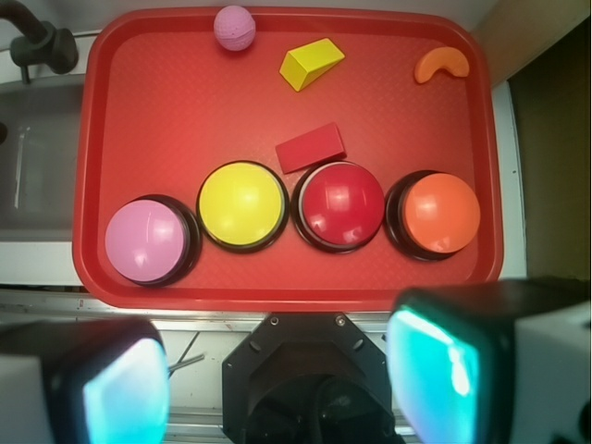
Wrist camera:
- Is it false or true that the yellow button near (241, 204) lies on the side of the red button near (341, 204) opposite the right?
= true
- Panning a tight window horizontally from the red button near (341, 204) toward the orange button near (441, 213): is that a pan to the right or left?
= right
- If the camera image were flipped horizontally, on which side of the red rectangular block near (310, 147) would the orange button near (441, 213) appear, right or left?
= left
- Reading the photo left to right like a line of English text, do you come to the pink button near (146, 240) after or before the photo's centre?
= before
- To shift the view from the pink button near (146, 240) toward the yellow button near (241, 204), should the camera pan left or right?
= right
